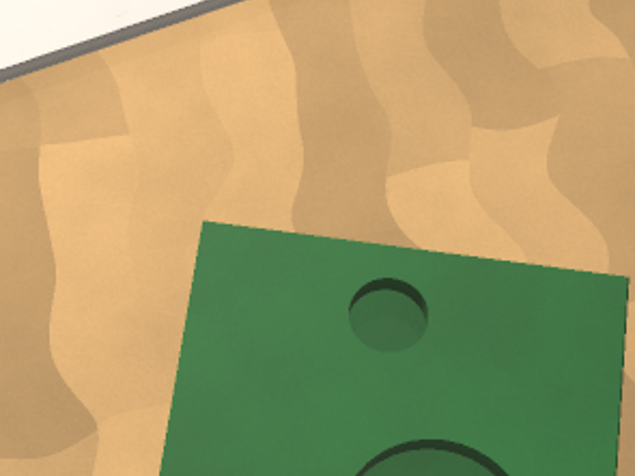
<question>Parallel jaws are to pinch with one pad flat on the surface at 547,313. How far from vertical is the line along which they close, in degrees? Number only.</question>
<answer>0</answer>
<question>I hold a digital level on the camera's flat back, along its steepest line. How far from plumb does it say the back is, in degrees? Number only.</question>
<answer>65</answer>
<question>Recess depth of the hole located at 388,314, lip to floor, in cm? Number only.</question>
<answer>0.7</answer>
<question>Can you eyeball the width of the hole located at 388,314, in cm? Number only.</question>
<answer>1.8</answer>
